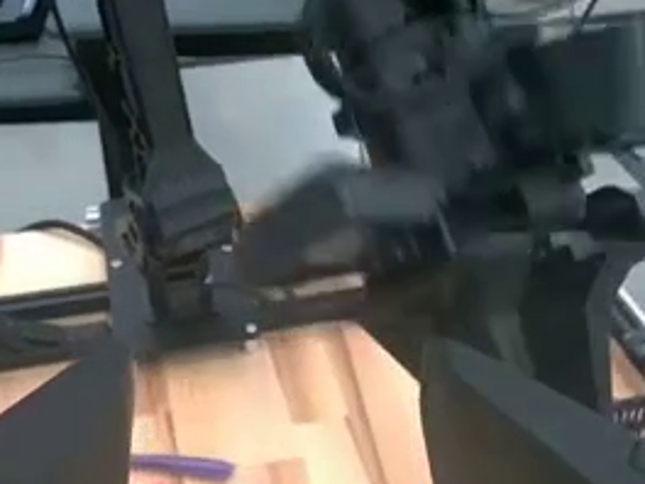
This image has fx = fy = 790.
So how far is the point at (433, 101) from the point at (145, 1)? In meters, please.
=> 0.338 meters
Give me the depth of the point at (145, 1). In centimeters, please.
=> 53.1 centimeters
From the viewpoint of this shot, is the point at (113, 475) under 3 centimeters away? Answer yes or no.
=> no
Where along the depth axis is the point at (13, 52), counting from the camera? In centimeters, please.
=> 94.8 centimeters
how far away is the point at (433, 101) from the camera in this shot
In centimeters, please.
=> 25.7 centimeters
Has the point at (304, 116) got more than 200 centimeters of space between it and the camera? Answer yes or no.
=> yes
